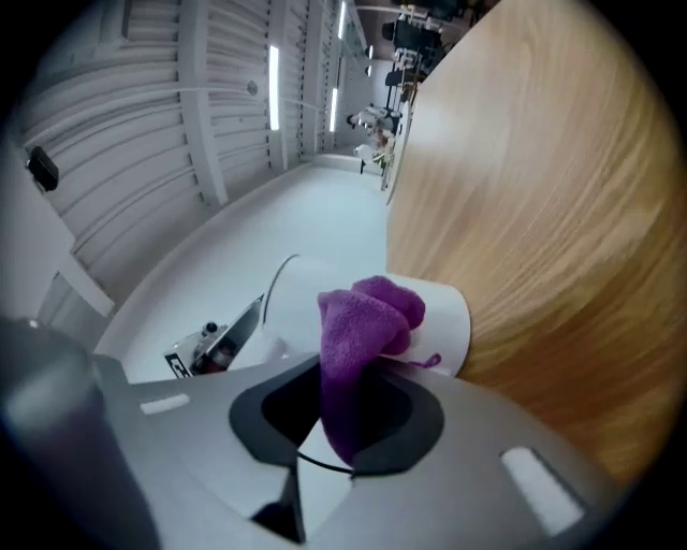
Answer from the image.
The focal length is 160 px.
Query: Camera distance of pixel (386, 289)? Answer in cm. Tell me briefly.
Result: Measured from the camera, pixel (386, 289) is 10.2 cm away.
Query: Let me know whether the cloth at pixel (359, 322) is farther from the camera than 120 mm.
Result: Nope
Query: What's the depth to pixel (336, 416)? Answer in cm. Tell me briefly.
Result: The camera sees pixel (336, 416) at a depth of 8.9 cm.
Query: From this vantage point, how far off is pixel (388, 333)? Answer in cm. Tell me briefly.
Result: From the lens, pixel (388, 333) is about 9.0 cm away.
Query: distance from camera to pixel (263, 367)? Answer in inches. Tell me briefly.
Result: In this image, the depth of pixel (263, 367) is roughly 3.0 in.
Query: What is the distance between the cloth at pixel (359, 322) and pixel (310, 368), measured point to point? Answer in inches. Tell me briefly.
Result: A string stretched from the cloth at pixel (359, 322) to pixel (310, 368) would measure 1.5 in.
